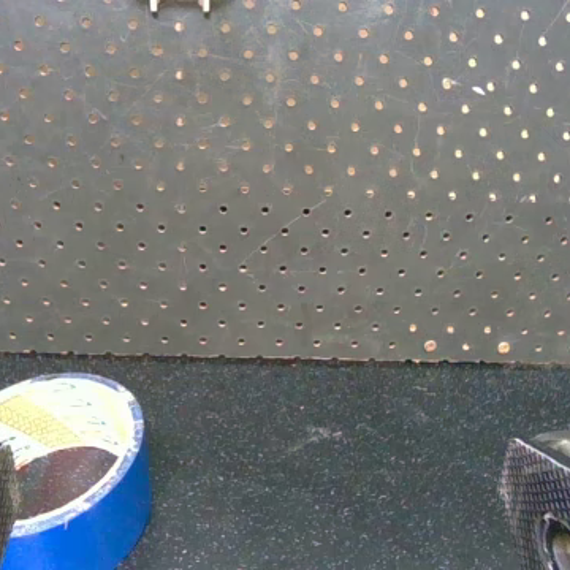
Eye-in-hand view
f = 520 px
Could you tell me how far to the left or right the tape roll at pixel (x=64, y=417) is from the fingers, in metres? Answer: About 0.107 metres left.
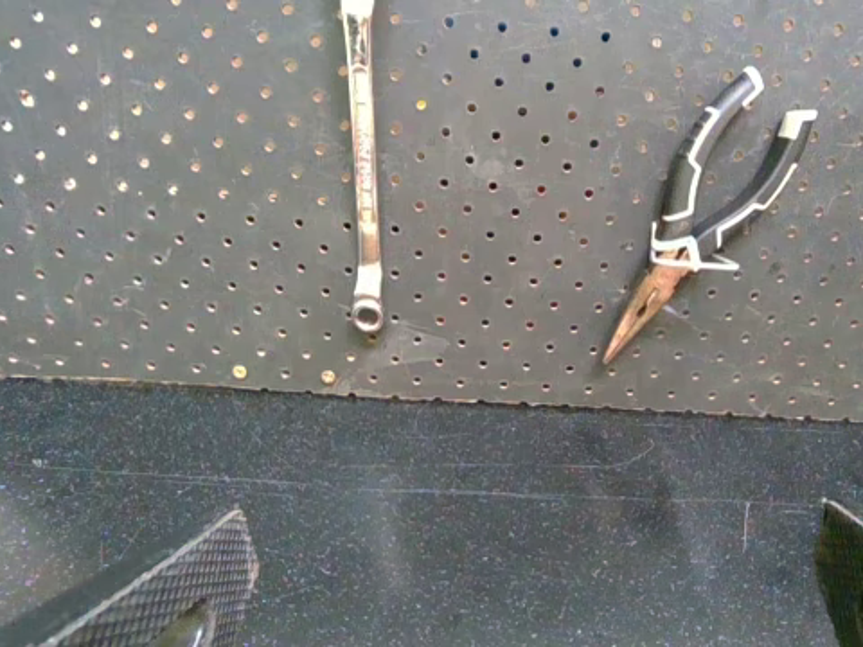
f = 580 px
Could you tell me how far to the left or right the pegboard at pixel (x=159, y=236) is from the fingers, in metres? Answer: About 0.212 metres left.
